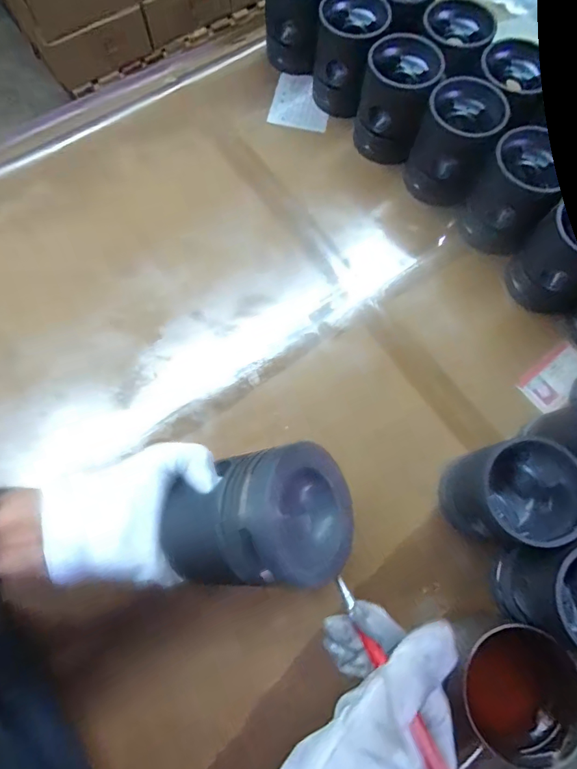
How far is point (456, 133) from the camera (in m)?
0.491
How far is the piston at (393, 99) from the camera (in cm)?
56.3
